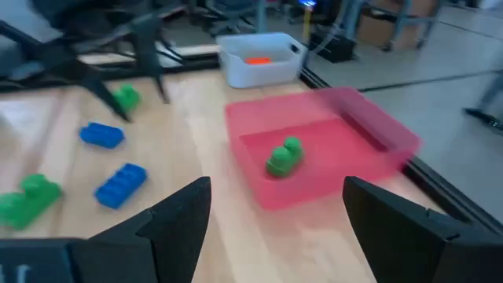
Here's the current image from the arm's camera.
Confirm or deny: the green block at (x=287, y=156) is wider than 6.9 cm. No
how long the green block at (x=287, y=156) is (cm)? 6.5 cm
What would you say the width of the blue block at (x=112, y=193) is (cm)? 3.4 cm
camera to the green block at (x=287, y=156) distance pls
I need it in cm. 35.9 cm
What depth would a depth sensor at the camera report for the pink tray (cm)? 43.9 cm
